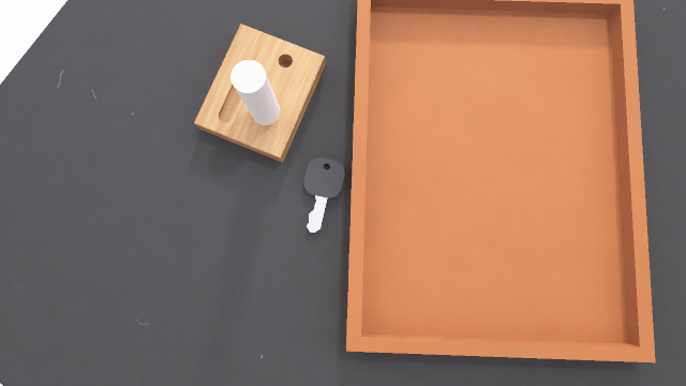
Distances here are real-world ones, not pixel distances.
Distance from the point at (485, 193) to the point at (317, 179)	10 cm
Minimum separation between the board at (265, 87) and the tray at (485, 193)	2 cm
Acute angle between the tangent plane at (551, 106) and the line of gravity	90°
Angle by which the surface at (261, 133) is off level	0°
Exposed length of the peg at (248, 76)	5 cm
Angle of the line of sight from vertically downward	9°
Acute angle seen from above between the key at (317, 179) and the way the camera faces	14°
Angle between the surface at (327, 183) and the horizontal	0°
